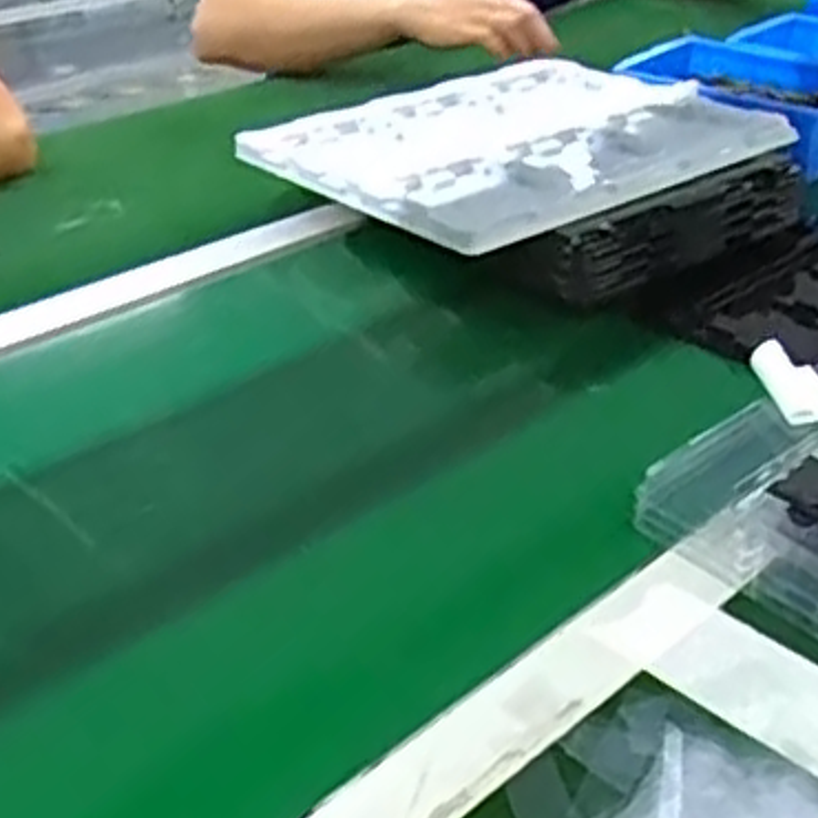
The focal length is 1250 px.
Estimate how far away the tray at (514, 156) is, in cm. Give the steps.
Edges: (237, 156), (795, 132)
True span ≈ 42.0 cm
Span in the image = √((795 − 237)² + (156 − 132)²) = 559 px
Distance from the camera = focal length × true span / span in the image = 1250 × 42.0 / 559 = 93.9 cm
